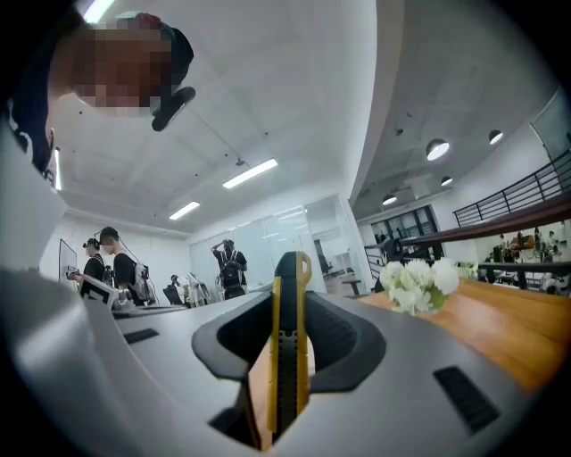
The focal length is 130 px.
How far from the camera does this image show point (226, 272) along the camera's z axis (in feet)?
6.285

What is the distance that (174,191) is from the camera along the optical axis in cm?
349.9

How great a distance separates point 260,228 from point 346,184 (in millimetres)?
2521

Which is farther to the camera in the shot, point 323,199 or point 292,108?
point 323,199

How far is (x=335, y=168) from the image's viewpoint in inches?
127.16

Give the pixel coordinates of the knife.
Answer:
(287, 358)

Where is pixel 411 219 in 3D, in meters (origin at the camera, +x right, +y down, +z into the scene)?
(6.265, -0.413, 5.351)

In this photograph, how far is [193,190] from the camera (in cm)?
370.9

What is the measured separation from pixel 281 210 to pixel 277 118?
7.200 feet

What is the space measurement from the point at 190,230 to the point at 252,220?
2997mm

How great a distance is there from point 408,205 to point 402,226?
1207 mm

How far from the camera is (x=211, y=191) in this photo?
3.959 metres

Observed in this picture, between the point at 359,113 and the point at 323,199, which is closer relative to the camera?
the point at 359,113

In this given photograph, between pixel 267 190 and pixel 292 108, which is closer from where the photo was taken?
pixel 292 108

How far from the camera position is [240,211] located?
4031 mm

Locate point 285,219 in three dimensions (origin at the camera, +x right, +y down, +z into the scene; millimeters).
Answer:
(-52, -219, 3567)

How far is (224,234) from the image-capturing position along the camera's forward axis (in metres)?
4.100

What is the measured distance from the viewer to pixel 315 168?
342.4 centimetres
